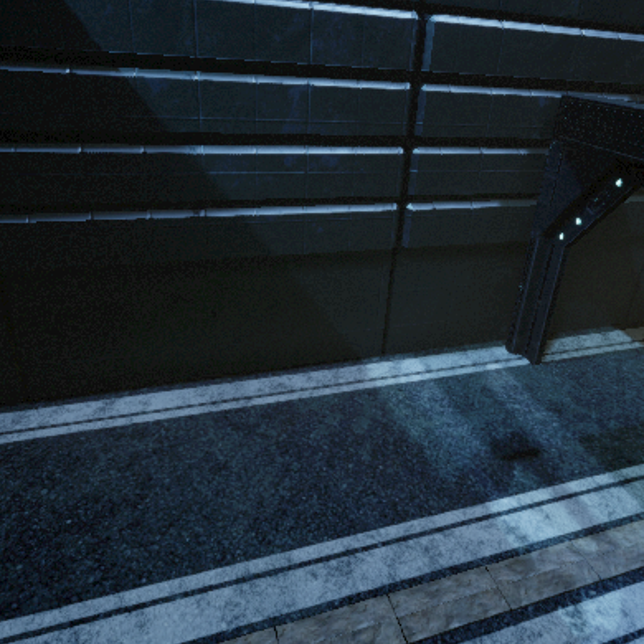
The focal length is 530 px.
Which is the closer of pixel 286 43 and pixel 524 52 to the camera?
pixel 286 43

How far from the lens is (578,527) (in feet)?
22.6

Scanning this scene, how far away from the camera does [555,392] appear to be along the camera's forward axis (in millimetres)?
9434

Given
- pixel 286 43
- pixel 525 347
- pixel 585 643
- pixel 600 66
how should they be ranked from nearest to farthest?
1. pixel 585 643
2. pixel 286 43
3. pixel 600 66
4. pixel 525 347

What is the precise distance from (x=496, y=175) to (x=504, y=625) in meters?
6.55

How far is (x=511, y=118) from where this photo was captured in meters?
8.28

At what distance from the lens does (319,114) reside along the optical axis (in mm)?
7472

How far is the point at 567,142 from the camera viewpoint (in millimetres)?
8286

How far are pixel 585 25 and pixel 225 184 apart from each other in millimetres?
6560

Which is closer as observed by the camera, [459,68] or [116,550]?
[116,550]

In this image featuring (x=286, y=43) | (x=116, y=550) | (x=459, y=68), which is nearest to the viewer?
(x=116, y=550)

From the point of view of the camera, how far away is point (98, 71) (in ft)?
21.5

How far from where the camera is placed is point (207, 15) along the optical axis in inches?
257

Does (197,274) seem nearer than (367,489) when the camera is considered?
No

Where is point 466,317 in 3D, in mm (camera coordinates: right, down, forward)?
(2906, -109, 10350)

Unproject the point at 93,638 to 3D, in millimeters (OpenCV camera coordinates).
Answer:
(-2231, 3100, 5632)

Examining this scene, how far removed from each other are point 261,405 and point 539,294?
18.0ft

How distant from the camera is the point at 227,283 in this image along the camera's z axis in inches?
339

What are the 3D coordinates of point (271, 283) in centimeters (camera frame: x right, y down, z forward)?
(-80, -67, 883)

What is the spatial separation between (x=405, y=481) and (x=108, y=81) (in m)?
6.55

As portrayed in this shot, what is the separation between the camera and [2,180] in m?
6.88

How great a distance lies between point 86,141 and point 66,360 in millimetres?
3417

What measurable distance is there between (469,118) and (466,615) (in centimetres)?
685
